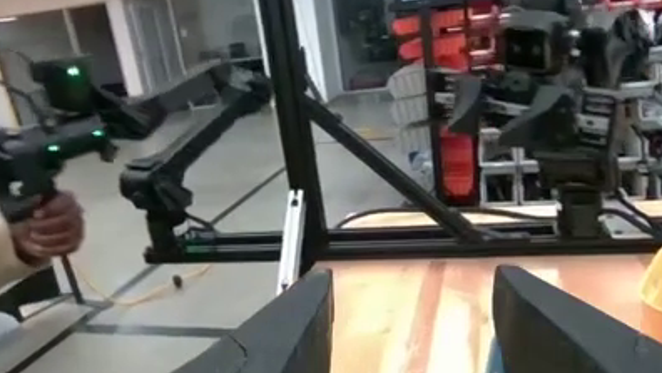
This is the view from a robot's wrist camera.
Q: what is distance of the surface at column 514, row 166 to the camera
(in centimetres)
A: Looks like 227.3 centimetres.
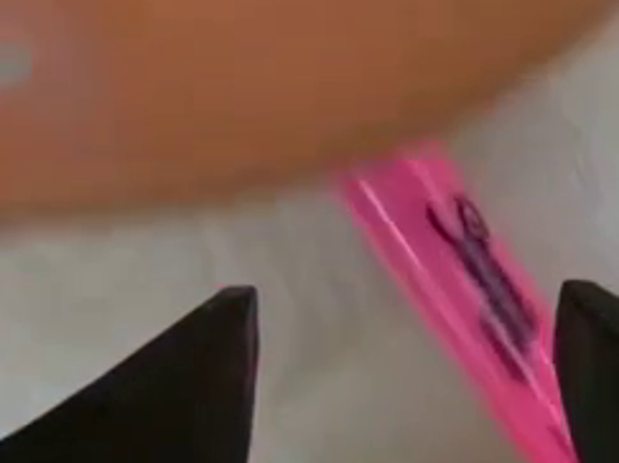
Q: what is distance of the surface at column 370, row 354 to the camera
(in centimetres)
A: Looks like 16.2 centimetres.
